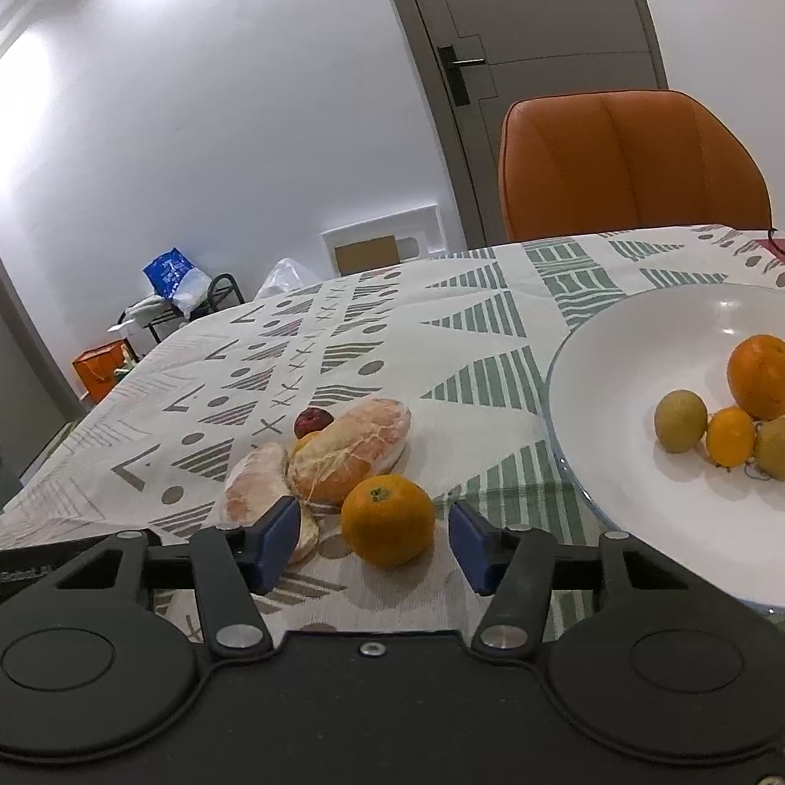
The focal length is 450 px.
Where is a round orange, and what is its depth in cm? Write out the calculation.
Position in the image: (388, 519)
Opposite edges: (358, 484), (417, 555)
Span in pixels = sqrt((417 - 358)^2 + (555 - 484)^2) = 92 px
Actual span: about 3.7 cm
Depth = focal length * actual span / span in pixels = 450 * 3.7 / 92 = 18.1 cm
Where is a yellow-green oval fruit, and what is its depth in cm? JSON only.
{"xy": [680, 412], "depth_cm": 16.2}
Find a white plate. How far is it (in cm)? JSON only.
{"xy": [660, 502], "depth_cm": 15.4}
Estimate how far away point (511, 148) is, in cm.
56.3
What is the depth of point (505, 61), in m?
1.173
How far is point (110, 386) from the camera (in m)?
2.247
